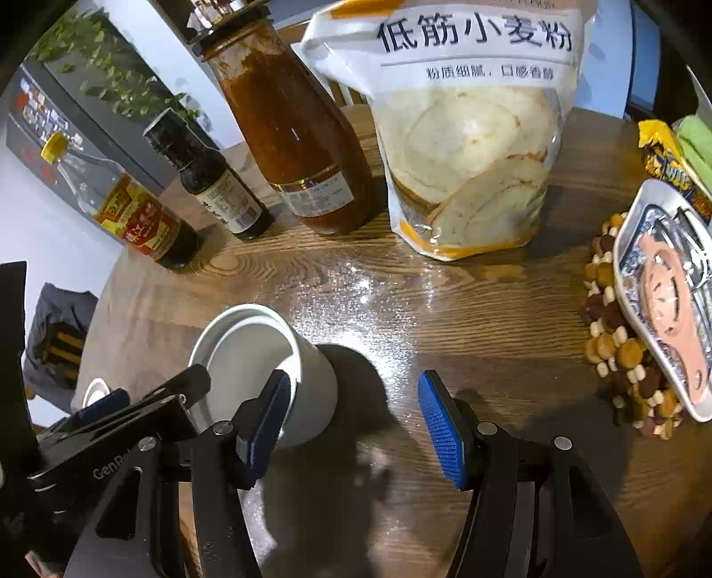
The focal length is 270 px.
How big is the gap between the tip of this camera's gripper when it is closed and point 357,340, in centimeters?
5.5

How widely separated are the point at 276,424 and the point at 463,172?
134mm

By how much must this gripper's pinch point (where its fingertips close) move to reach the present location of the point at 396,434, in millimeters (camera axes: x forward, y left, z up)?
(22, -25, -42)

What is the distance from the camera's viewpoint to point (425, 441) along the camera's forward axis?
14.4cm

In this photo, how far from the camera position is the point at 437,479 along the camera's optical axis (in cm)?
13.2

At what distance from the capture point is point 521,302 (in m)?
0.155

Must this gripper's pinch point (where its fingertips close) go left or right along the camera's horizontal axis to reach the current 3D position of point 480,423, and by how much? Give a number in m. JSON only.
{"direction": "right", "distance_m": 0.040}

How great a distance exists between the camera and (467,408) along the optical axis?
0.289 feet

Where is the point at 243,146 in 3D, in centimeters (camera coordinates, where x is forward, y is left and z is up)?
(37.9, 18.4, 26.2)

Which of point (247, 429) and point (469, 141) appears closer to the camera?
point (247, 429)

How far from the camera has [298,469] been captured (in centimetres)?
15.9

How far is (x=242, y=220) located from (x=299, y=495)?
234mm

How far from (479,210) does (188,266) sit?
1.028 ft

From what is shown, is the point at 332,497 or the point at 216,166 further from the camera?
the point at 216,166

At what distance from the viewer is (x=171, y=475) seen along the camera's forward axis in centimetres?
5.9

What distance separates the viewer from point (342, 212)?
0.635 ft

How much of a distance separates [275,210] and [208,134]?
48.27 inches

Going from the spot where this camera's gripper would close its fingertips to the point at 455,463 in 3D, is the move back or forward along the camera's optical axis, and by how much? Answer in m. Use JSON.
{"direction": "back", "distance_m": 0.061}

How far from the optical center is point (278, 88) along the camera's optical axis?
112mm

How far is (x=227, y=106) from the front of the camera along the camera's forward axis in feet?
2.887

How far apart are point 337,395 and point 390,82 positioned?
0.574 feet

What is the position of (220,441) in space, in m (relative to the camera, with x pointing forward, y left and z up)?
(0.068, 0.040, -0.041)

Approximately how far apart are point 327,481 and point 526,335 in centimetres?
15.6

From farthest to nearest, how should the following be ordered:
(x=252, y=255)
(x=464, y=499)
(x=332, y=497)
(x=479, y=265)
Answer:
(x=252, y=255) → (x=479, y=265) → (x=332, y=497) → (x=464, y=499)

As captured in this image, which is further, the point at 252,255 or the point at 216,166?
the point at 252,255

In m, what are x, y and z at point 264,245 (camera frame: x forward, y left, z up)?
(0.252, 0.086, 0.056)

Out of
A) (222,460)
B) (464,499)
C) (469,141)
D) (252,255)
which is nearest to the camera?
(222,460)
